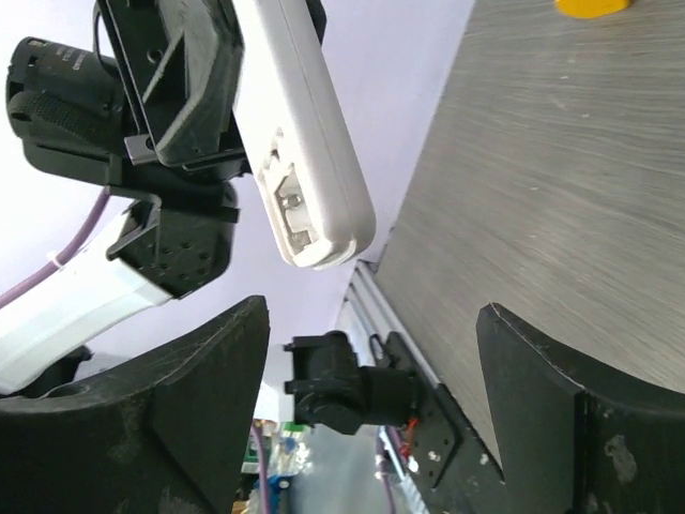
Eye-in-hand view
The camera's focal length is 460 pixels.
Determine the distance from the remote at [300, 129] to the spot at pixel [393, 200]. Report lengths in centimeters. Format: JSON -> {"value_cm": 65.7}
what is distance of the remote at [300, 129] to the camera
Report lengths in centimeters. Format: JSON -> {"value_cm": 10.8}
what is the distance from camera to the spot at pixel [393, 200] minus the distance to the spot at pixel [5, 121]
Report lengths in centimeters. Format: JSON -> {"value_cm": 14.6}
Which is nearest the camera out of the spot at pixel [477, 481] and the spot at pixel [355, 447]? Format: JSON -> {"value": "spot at pixel [477, 481]"}
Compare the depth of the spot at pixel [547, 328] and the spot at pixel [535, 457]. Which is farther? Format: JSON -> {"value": "spot at pixel [547, 328]"}
